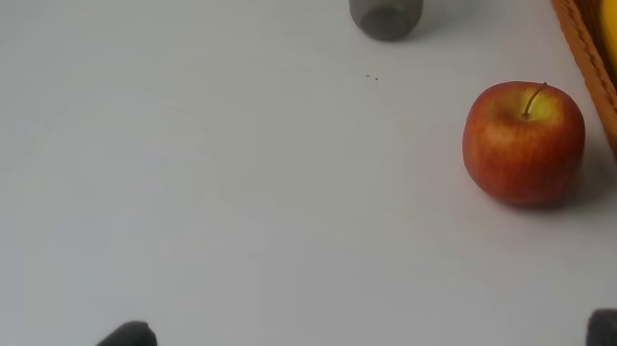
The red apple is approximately 75 millimetres in width.
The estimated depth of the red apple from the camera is 413 millimetres.
